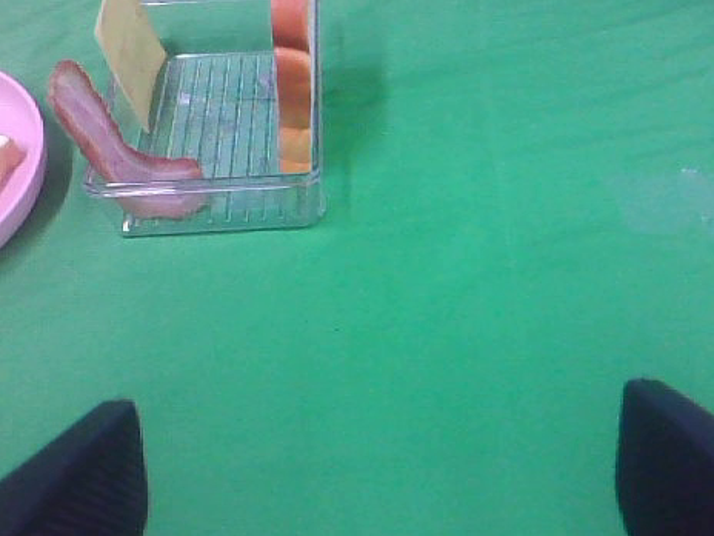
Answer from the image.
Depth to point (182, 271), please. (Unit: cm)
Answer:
44.4 centimetres.
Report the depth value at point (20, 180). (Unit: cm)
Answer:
48.7 centimetres.
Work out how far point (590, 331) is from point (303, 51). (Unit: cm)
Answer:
21.3 centimetres.
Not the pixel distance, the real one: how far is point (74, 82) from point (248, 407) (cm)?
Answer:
20.2 centimetres.
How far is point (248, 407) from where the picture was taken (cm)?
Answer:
38.9 centimetres.
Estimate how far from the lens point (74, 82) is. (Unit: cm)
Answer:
42.4 centimetres.
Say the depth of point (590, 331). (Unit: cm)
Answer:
40.6 centimetres.
